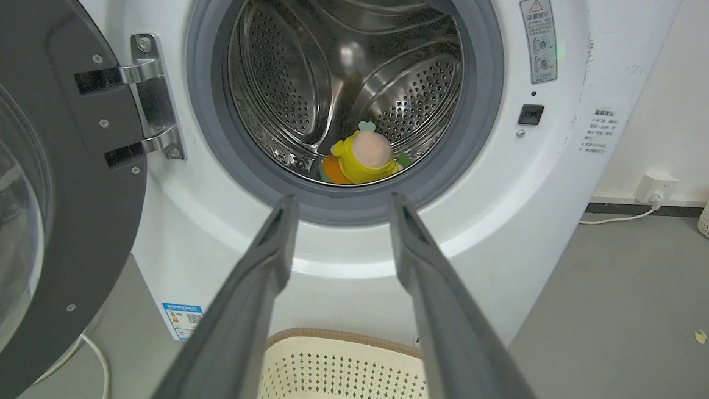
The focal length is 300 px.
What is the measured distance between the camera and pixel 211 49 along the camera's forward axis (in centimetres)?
29.4

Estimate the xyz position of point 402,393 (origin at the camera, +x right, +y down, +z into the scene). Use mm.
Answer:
(75, 307, 477)

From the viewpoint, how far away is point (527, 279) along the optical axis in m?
0.424

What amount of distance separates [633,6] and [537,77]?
0.092m

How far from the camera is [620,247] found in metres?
0.854

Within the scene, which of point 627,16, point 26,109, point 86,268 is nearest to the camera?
point 26,109

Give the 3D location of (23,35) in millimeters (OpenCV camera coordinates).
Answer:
(-252, -125, 200)

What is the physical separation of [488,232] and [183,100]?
40.0 cm

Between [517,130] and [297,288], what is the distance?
364 millimetres

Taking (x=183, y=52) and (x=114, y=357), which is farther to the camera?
(x=114, y=357)

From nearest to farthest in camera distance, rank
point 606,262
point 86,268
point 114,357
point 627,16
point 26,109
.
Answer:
1. point 26,109
2. point 627,16
3. point 86,268
4. point 114,357
5. point 606,262

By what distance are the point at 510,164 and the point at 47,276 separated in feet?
1.612

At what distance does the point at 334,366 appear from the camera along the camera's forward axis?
481mm

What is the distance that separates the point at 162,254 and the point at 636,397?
0.850 metres

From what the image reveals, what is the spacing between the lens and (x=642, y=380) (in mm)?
552

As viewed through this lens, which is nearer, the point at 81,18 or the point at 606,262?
the point at 81,18

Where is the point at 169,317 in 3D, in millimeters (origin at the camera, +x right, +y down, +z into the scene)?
(-326, 208, 517)

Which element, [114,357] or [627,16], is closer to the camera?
[627,16]

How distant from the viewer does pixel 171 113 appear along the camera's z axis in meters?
0.331

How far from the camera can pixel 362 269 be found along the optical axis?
440 mm

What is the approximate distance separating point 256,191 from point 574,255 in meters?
0.872

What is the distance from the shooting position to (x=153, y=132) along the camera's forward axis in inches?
13.32

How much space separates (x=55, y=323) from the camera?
0.282 meters
